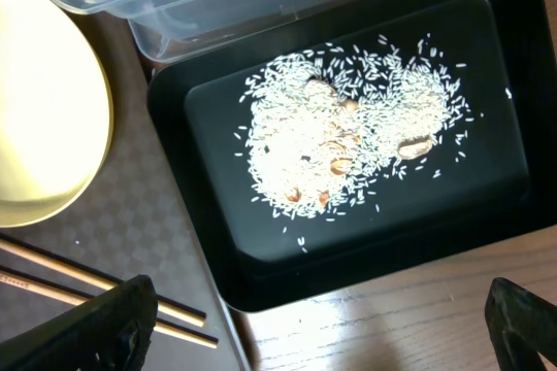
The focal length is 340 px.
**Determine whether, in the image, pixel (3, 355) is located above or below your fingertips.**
below

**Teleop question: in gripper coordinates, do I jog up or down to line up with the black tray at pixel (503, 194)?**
down

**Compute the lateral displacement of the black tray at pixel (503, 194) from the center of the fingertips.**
right 15.3 centimeters

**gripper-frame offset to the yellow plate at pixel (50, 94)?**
left 21.1 centimeters / up 2.7 centimeters / forward 19.3 centimeters

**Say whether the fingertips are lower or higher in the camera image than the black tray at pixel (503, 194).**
lower

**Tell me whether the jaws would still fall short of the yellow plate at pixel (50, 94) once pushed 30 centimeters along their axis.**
no

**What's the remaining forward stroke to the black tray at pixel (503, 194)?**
17.5 centimeters

